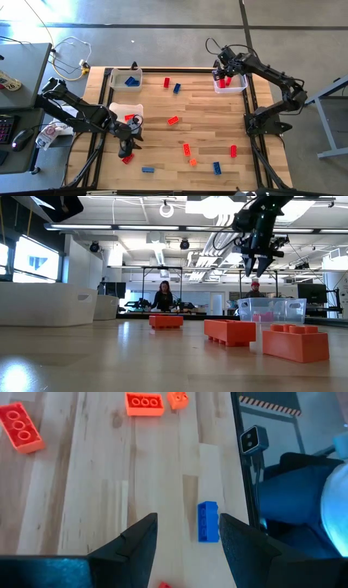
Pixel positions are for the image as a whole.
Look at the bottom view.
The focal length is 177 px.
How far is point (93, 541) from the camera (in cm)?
24.8
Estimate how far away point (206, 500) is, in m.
0.32
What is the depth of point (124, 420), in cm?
31.2
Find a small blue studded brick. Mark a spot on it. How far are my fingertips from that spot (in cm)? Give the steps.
Where the fingertips would meet: at (191, 522), depth ≈ 11.0 cm
Small blue studded brick: at (206, 521), depth ≈ 27.9 cm
Forward = object depth − fingertip depth = 27.9 − 11.0 = 16.9 cm
Right of the fingertips ≈ 4.0 cm
Down from the fingertips ≈ 2.8 cm
Distance = √(forward² + right² + down²) = √(16.9² + 4.0² + 2.8²) = 17.6 cm
